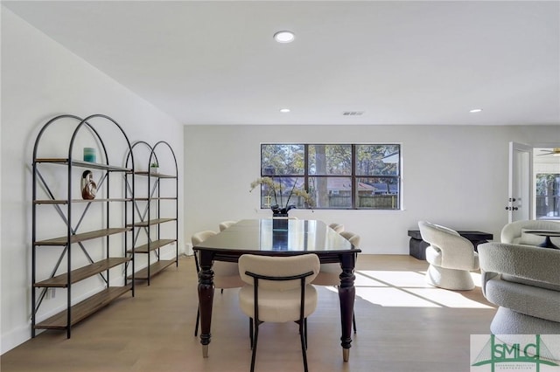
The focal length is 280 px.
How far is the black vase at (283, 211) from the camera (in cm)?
360.5
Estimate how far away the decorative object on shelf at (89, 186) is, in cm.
262.5
